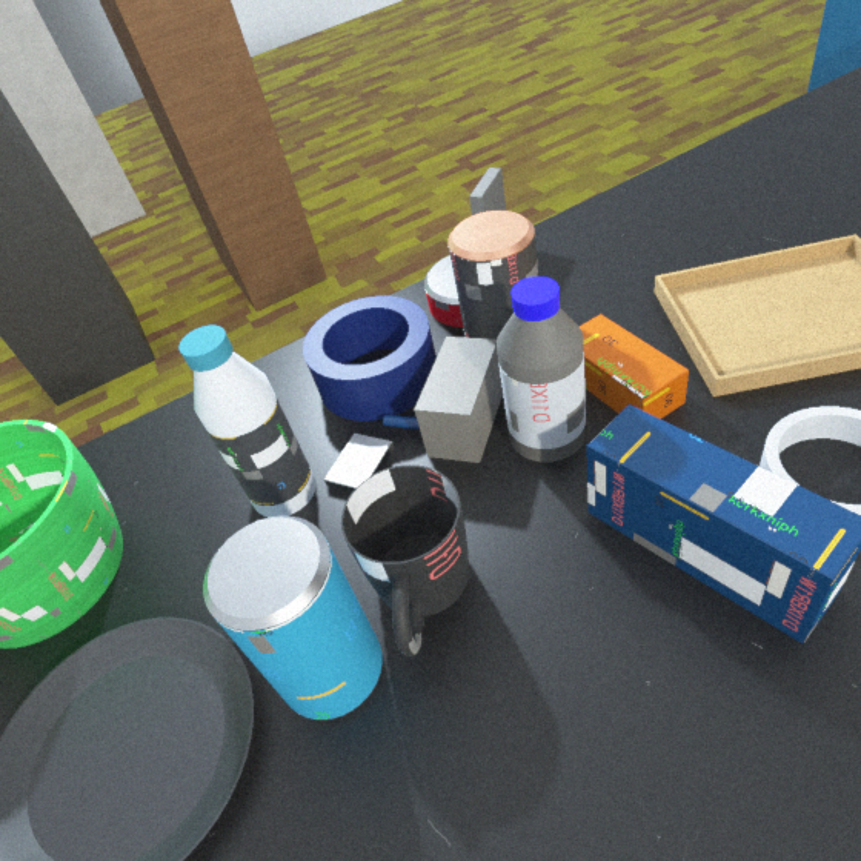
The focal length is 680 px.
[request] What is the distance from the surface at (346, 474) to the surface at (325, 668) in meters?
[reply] 0.188 metres
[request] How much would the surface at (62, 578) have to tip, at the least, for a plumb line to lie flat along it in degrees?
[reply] 8°
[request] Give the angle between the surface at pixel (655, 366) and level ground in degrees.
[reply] 0°
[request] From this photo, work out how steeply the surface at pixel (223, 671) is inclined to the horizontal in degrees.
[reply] 26°
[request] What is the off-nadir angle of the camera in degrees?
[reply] 44°
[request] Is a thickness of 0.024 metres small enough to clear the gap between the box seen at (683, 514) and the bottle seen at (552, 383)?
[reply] Yes
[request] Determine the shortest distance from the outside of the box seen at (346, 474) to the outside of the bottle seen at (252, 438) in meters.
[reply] 0.009 metres
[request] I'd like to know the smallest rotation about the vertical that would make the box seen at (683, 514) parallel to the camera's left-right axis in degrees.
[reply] 46°
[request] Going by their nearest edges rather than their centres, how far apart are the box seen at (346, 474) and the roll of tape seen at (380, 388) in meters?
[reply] 0.022 metres
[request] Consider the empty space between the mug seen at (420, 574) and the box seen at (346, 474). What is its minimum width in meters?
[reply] 0.051 metres
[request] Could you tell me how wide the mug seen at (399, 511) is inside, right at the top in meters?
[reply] 0.071 metres
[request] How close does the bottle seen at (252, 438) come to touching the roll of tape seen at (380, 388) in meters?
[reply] 0.058 metres
